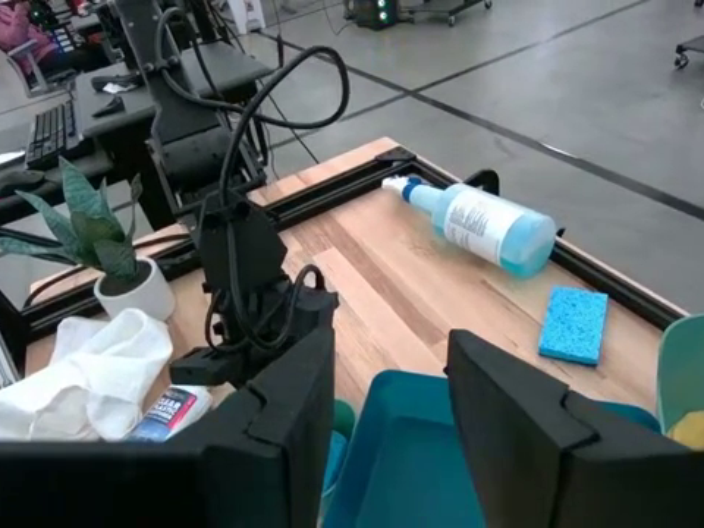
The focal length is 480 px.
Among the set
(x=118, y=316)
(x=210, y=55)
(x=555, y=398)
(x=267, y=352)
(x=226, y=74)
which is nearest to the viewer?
(x=555, y=398)

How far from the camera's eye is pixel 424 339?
1.973ft

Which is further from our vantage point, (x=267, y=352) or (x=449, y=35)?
(x=449, y=35)

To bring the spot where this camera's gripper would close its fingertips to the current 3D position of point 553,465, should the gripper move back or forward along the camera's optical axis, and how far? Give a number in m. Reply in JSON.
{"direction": "back", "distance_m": 0.048}

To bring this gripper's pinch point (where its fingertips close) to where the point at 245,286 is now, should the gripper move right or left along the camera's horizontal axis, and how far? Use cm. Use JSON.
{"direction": "left", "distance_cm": 9.0}

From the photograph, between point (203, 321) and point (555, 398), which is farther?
point (203, 321)

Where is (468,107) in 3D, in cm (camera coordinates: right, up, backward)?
(78.1, 104.7, -320.2)

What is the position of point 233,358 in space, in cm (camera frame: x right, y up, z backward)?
(-9.6, -7.7, -38.7)

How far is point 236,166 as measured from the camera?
40.7cm

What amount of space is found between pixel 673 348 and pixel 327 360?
1.430 ft

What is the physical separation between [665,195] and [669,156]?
1.233ft

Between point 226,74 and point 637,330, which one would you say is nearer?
point 637,330

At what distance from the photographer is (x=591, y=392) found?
1.654ft

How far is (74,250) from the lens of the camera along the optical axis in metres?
0.622

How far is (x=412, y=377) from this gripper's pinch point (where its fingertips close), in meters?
0.392

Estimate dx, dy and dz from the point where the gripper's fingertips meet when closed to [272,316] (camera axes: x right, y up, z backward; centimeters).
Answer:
(-7.8, -2.5, -29.7)

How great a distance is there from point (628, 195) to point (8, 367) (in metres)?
2.347

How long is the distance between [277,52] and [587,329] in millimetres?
4992

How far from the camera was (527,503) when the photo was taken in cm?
6.8

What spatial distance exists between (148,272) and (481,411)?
703 millimetres

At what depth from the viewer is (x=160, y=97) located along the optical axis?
430 mm

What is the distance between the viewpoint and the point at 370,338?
62.0cm

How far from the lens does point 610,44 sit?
3582mm

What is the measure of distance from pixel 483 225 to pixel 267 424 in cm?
61.2

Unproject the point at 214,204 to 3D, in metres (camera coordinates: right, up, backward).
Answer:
(-0.100, 0.043, -0.348)

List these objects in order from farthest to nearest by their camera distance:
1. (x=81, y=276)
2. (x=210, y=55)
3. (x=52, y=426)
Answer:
(x=210, y=55) > (x=81, y=276) > (x=52, y=426)

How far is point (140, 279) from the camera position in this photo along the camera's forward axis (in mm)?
695
